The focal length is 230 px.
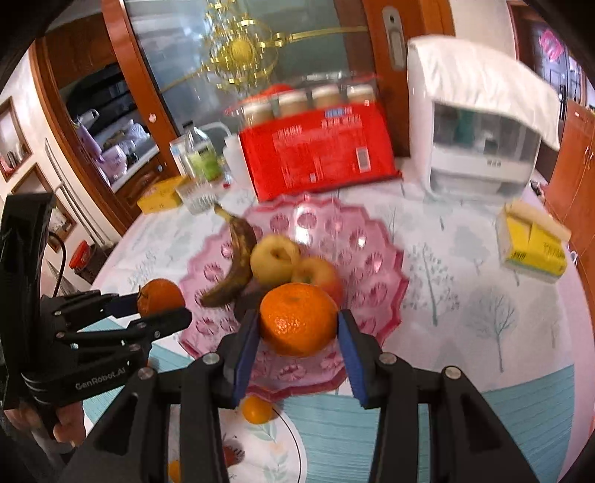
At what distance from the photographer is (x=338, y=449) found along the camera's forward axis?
171mm

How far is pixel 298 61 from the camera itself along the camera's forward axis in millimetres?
385

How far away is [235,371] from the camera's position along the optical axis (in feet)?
0.229

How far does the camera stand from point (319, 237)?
1.085 ft

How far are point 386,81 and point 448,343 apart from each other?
50.6 cm

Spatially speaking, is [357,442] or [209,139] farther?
[209,139]

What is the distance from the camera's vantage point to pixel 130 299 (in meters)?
0.157

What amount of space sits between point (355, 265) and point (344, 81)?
35.3 centimetres

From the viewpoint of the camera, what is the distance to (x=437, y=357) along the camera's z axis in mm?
208

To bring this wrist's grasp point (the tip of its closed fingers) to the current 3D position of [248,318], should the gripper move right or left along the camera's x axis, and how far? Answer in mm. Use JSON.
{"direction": "left", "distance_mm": 26}

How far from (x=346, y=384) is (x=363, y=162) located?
0.366 m

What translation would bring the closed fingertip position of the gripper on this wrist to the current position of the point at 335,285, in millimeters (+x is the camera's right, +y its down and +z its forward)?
(39, -4, 115)

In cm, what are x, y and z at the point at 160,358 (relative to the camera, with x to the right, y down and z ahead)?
(-21.7, 16.1, 28.2)

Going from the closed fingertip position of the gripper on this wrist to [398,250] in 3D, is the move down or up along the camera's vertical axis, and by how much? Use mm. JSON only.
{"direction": "up", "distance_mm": 42}

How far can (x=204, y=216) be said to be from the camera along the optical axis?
0.496 m

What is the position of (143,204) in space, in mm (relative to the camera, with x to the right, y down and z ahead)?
(-493, -162, 588)

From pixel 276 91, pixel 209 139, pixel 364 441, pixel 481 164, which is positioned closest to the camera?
pixel 364 441

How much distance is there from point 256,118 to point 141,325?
38.8 centimetres

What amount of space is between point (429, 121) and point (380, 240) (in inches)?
8.35

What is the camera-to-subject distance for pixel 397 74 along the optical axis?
34.1 centimetres

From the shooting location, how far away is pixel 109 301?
144mm

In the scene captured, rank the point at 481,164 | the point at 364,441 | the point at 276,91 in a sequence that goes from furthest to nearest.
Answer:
the point at 276,91 > the point at 481,164 > the point at 364,441

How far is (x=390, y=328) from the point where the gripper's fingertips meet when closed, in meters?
0.101

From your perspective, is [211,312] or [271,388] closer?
[271,388]

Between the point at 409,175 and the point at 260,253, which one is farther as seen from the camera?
the point at 409,175

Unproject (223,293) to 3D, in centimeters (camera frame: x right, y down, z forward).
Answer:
(-9.4, 4.8, 27.2)

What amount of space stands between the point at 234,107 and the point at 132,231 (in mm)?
492
